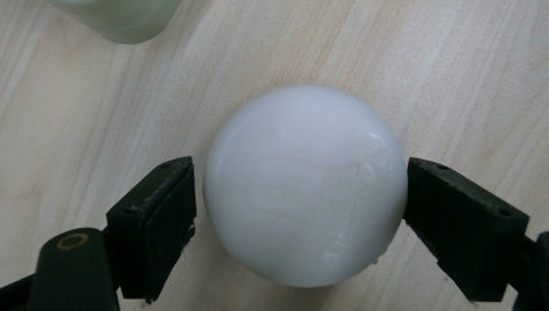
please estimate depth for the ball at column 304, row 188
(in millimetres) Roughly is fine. 74
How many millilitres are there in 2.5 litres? 2500 millilitres
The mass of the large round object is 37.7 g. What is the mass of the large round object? 37.7 g
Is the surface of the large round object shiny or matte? Its surface is shiny.
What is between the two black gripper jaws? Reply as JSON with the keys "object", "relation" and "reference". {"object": "white round object", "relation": "between", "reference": "black gripper jaws"}
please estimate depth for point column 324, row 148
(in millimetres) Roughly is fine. 74
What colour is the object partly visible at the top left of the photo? Pale green
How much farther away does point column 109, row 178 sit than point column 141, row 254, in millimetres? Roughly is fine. 57
